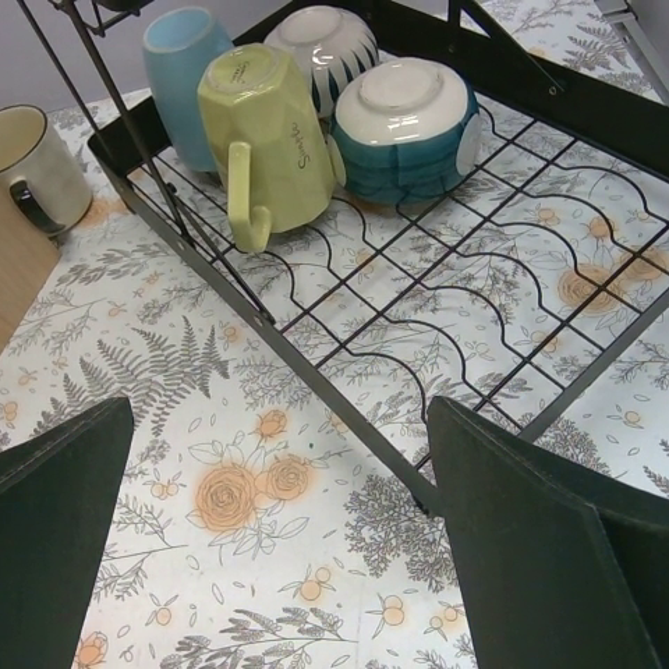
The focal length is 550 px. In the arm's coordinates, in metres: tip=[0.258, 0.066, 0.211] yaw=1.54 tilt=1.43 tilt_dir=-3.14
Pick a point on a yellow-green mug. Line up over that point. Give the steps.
Yellow-green mug: at (268, 140)
Going straight down, the gripper lands at: (357, 551)
Offset right in the image ≈ -0.030 m
Offset up in the image ≈ 0.231 m
Image right, in the arm's axes = (cos(yaw), sin(yaw)) = (cos(1.54), sin(1.54)) = (0.031, 1.000)
Image up, in the arm's axes = (-sin(yaw), cos(yaw)) = (-1.000, 0.031)
Move = offset right × image right + offset up × image up = -0.030 × (0.031, 1.000) + 0.231 × (-1.000, 0.031) = (-0.232, -0.023) m
New position = tip + move = (0.258, 0.066) + (-0.232, -0.023) = (0.026, 0.043) m
Distance to move = √((-0.232)² + (-0.023)²) = 0.233 m
Lined up already (within 0.02 m)? 0.233 ≥ 0.02, so no
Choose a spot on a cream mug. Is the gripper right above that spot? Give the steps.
Cream mug: at (31, 167)
Going straight down, the gripper lands at: (357, 551)
Offset right in the image ≈ -0.239 m
Offset up in the image ≈ 0.290 m
Image right, in the arm's axes = (cos(yaw), sin(yaw)) = (cos(1.54), sin(1.54)) = (0.031, 1.000)
Image up, in the arm's axes = (-sin(yaw), cos(yaw)) = (-1.000, 0.031)
Move = offset right × image right + offset up × image up = -0.239 × (0.031, 1.000) + 0.290 × (-1.000, 0.031) = (-0.297, -0.230) m
New position = tip + move = (0.258, 0.066) + (-0.297, -0.230) = (-0.039, -0.164) m
Distance to move = √((-0.297)² + (-0.230)²) = 0.376 m
Lined up (within 0.02 m)? 0.376 ≥ 0.02, so no
